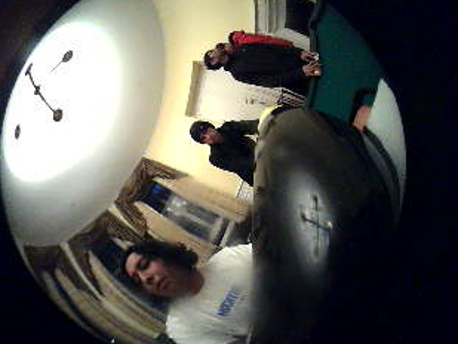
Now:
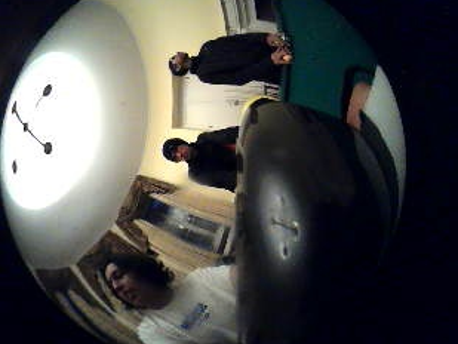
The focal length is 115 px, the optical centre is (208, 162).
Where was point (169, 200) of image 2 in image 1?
[172, 186]
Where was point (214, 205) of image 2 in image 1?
[217, 196]
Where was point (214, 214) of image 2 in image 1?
[214, 205]
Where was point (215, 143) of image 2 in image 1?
[240, 131]
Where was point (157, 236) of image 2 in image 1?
[156, 221]
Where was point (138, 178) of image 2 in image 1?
[143, 161]
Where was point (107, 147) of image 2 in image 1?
[117, 126]
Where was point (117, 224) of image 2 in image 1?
[116, 204]
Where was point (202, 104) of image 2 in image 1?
[219, 97]
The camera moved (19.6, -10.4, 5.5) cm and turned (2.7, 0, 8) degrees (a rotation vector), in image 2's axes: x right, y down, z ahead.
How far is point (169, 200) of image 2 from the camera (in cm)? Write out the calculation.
In image 1: (172, 186)
Lens distortion: small
Corrected for the turn = (172, 186) rotated by (-2.7, 0, -8) degrees = (176, 197)
Disparity in x = 176 - 169 = 7 px, too small to triangulate
Depth ≈ 269.4 cm
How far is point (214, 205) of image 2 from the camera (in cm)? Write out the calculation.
In image 1: (217, 196)
Lens distortion: small
Corrected for the turn = (217, 196) rotated by (-2.7, 0, -8) degrees = (222, 200)
Disparity in x = 222 - 214 = 8 px, too small to triangulate
Depth ≈ 251.4 cm
